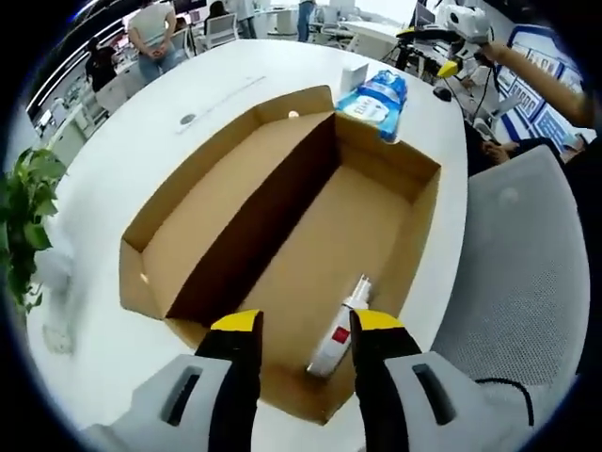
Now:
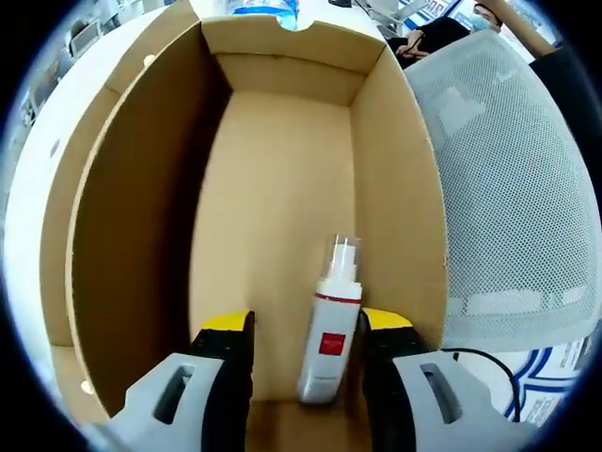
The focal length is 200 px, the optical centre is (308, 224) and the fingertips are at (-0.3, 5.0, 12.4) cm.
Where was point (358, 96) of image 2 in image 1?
[416, 196]
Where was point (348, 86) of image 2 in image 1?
[412, 187]
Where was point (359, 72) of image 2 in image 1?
[421, 181]
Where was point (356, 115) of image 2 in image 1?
[411, 209]
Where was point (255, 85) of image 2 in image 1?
[355, 165]
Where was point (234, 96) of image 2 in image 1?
[340, 168]
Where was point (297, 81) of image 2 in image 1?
[381, 173]
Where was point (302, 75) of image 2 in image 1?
[384, 170]
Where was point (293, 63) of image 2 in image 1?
[381, 161]
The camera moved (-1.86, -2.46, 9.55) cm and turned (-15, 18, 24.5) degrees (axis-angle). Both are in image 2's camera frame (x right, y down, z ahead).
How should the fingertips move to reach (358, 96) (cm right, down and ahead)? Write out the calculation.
Match in image 1: (416, 196)
Lens distortion: too large to triangulate
Depth: about 16.1 cm
Right of the camera: about 5.0 cm
Down from the camera: about -12.4 cm
Offset = (right, down, depth) - fingertips = (5.0, -12.4, 16.1) - (-0.3, 5.0, 12.4) = (5.3, -17.4, 3.7) cm
Between the fingers? no
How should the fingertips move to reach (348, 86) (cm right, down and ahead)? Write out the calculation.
Match in image 1: (412, 187)
Lens distortion: too large to triangulate
Depth: about 15.6 cm
Right of the camera: about 3.9 cm
Down from the camera: about -13.3 cm
Offset = (right, down, depth) - fingertips = (3.9, -13.3, 15.6) - (-0.3, 5.0, 12.4) = (4.2, -18.3, 3.2) cm
Between the fingers? no
